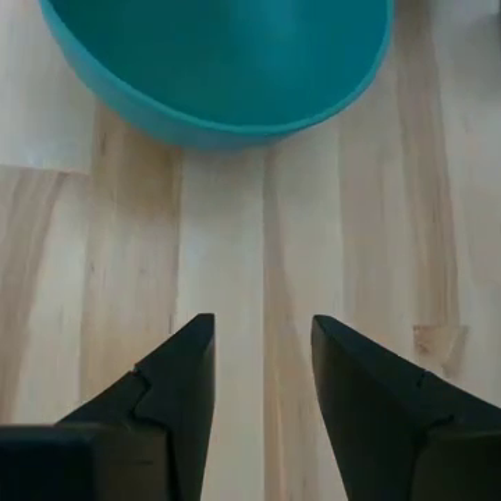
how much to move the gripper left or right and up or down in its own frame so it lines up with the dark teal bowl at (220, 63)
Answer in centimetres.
1.2 left and 6.9 up
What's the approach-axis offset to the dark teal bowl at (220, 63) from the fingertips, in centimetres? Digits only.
15.9
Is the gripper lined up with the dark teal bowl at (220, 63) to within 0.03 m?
No
